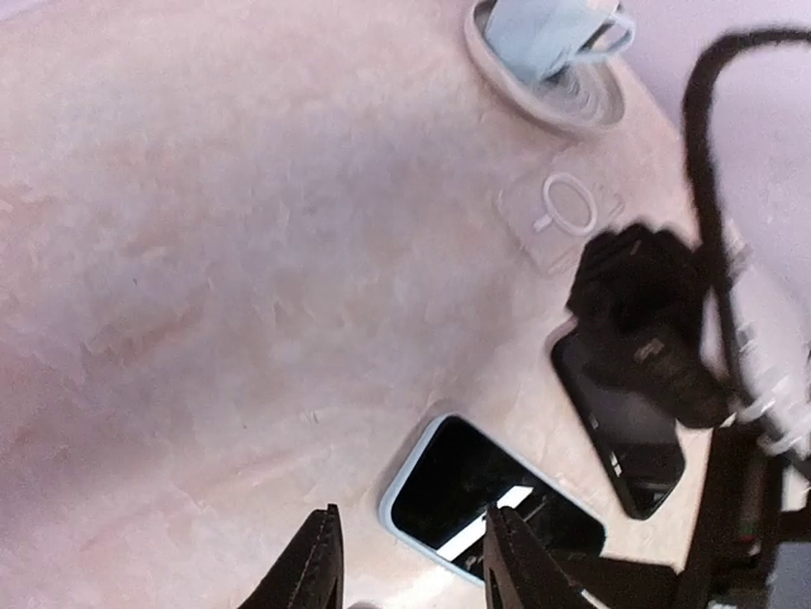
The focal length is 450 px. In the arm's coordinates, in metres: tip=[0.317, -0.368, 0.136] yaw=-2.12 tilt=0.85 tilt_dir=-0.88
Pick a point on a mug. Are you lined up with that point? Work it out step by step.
Mug: at (539, 37)
Going straight down, the gripper lands at: (319, 488)
Error right in the image ≈ 0.137 m
Error up in the image ≈ 0.310 m
Image right, in the arm's axes = (cos(yaw), sin(yaw)) = (cos(-2.12), sin(-2.12)) = (-0.522, -0.853)
Image up, in the arm's axes = (-sin(yaw), cos(yaw)) = (0.853, -0.522)
Move = error right * image right + error up * image up = 0.137 * (-0.522, -0.853) + 0.310 * (0.853, -0.522) = (0.193, -0.279) m
Goal = tip + move = (0.317, -0.368) + (0.193, -0.279) = (0.510, -0.647) m
Distance to move = sqrt(0.193^2 + (-0.279)^2) = 0.339 m
Lined up (within 0.02 m)? 0.339 >= 0.02, so no
